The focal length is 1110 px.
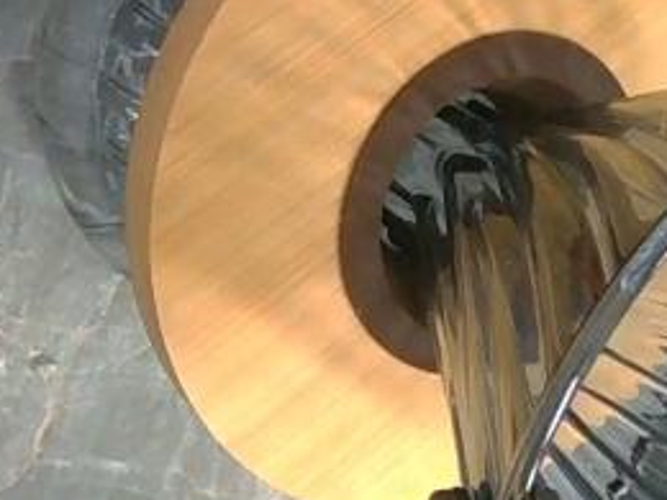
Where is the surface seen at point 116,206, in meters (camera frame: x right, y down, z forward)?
(-0.049, -0.009, 0.274)

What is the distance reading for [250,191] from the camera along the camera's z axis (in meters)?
0.166

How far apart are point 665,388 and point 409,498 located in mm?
51

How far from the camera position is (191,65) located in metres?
0.157

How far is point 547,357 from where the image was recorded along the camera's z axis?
12.2 centimetres

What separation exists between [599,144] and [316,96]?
4.2 cm

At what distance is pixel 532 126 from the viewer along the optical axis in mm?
177

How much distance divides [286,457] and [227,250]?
0.128ft

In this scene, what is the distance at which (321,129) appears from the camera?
0.168m

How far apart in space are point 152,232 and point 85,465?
150 millimetres

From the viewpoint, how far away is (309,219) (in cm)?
17.2

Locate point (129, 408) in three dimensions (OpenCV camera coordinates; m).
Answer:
(-0.051, 0.042, 0.295)

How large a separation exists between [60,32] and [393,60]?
0.359 ft

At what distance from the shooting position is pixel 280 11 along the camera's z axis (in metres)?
0.160

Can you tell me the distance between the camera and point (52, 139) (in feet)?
0.858

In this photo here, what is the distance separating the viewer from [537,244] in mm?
140

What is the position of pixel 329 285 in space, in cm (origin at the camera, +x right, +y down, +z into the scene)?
(0.0, 0.6, 17.8)
